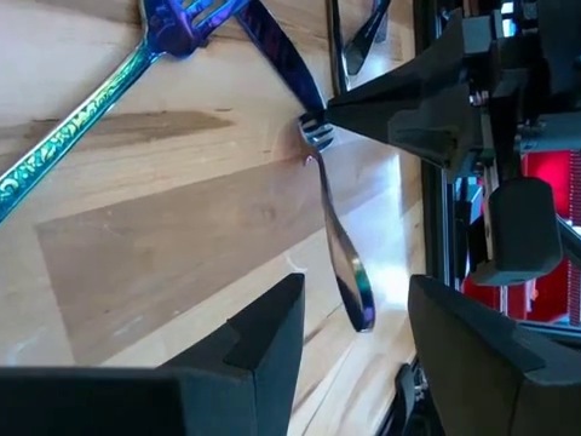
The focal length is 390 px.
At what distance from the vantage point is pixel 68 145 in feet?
0.34

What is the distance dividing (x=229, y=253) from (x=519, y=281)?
0.13m

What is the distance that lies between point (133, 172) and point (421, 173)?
328 millimetres

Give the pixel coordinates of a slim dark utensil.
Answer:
(338, 247)

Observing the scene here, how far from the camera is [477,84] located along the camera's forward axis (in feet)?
0.61

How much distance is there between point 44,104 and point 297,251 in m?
0.13

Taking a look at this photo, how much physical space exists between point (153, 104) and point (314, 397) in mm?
180

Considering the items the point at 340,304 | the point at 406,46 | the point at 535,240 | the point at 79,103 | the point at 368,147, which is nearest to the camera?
the point at 79,103

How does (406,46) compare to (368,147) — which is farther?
(406,46)

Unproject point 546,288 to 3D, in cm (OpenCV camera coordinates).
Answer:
(139.9, 38.7, 204.8)

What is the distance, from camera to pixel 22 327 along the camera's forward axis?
10.1cm

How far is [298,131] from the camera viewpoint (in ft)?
0.67

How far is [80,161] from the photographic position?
11.2cm

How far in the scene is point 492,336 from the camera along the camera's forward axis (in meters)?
0.07

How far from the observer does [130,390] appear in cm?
3.6

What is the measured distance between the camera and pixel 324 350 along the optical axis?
0.23 metres

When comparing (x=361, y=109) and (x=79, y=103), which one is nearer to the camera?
(x=79, y=103)

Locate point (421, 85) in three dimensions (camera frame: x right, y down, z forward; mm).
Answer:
(67, -68, 197)
